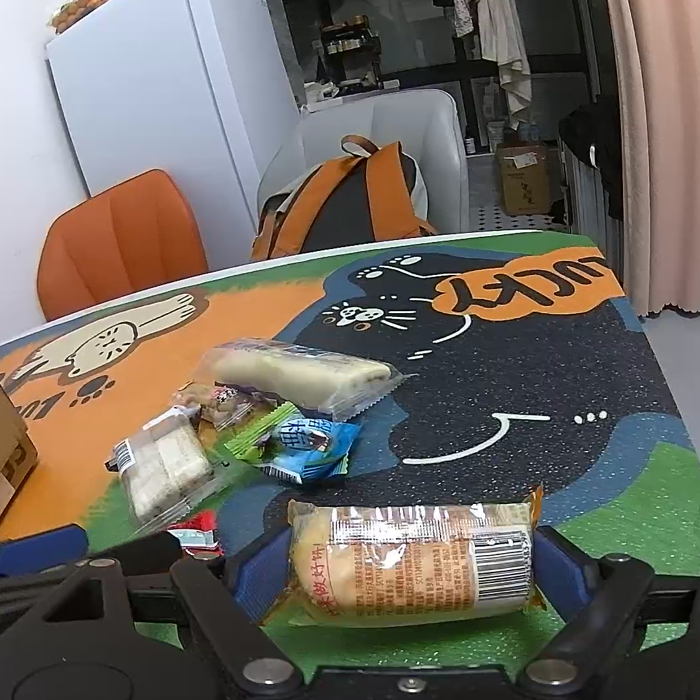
Measured from the camera, is the orange backpack near (x=366, y=195) closer or farther than the small mixed snack packet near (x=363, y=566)? Answer: Farther
The orange backpack near (x=366, y=195) stays where it is. Does the small mixed snack packet need to move up or down in the image to get there? Answer: Up
